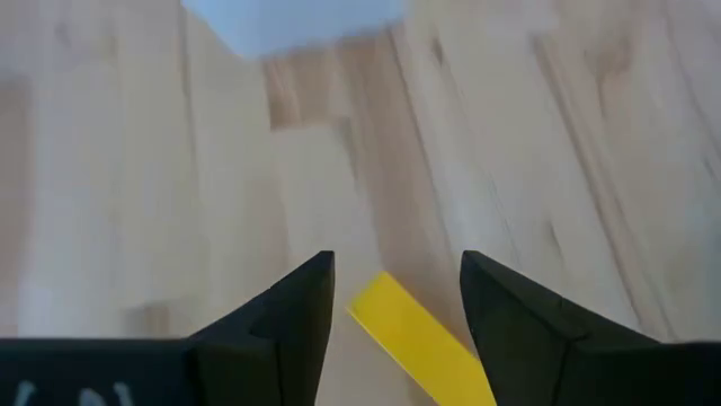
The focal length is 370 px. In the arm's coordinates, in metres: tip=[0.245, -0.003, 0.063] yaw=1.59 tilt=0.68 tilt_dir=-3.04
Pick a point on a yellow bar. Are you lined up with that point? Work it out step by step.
Yellow bar: pixel (423, 350)
Where the gripper would land, going straight down: (396, 288)
Error right in the picture ≈ 0.010 m
Error up in the picture ≈ -0.026 m
Picture right, in the arm's axes = (cos(yaw), sin(yaw)) = (cos(1.59), sin(1.59)) = (-0.019, 1.000)
Picture up, in the arm's axes = (-sin(yaw), cos(yaw)) = (-1.000, -0.019)
Move = error right × picture right + error up × picture up = 0.010 × (-0.019, 1.000) + (-0.026) × (-1.000, -0.019) = (0.026, 0.010) m
Goal = tip + move = (0.245, -0.003) + (0.026, 0.010) = (0.271, 0.007) m
Distance to move = √(0.026² + 0.010²) = 0.028 m
Lined up (within 0.02 m)? 0.028 ≥ 0.02, so no
